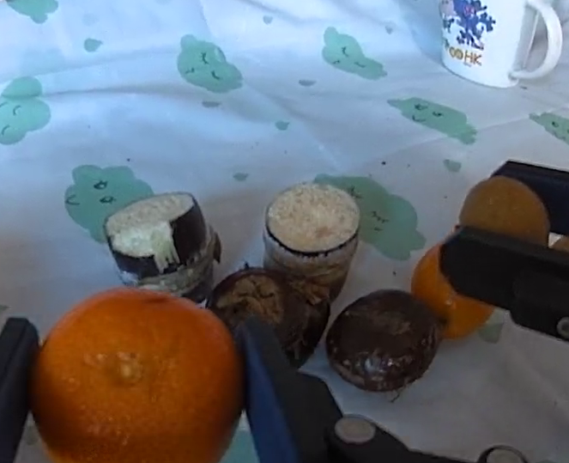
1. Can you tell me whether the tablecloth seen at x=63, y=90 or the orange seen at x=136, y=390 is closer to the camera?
The orange.
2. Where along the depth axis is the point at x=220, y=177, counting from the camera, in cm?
27.4 cm.
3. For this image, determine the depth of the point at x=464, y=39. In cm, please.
39.1 cm.
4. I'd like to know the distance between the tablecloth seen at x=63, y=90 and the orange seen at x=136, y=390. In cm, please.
29.7 cm.
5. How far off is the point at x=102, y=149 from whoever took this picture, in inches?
11.3 in.
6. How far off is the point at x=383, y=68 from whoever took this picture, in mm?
412 mm.
